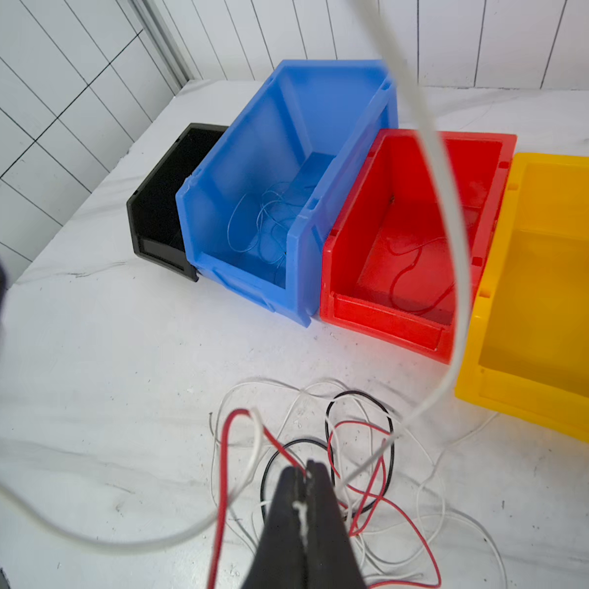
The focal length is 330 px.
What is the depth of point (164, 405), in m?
0.352
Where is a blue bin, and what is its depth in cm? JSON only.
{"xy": [262, 197], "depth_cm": 41.2}
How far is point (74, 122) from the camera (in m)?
0.609
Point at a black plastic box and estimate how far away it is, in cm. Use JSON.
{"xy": [151, 209], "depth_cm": 43.3}
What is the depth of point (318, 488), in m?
0.081
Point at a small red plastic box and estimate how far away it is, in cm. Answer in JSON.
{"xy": [380, 222], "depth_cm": 36.4}
